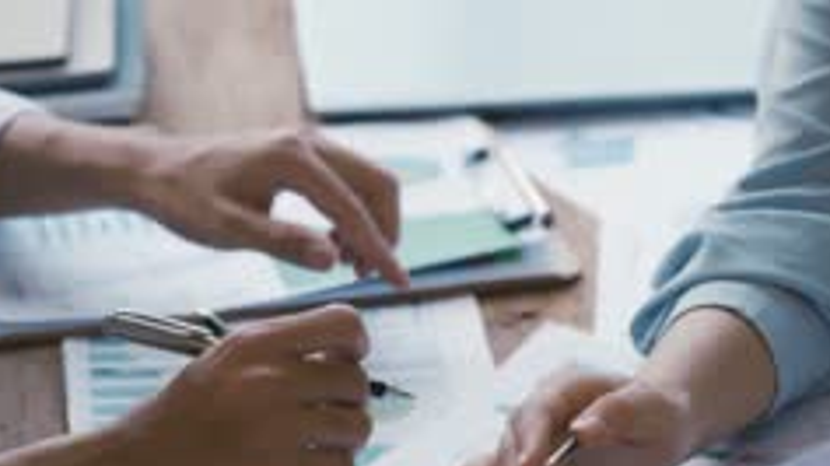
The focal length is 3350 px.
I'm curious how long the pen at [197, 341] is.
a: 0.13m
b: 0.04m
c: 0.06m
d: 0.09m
a
